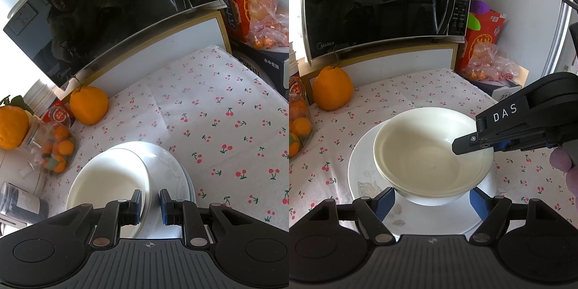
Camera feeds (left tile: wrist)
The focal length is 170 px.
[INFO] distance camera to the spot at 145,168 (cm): 13.1
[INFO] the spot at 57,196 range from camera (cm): 32.6
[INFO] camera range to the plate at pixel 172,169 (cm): 15.2
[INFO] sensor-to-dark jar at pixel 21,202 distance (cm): 26.5
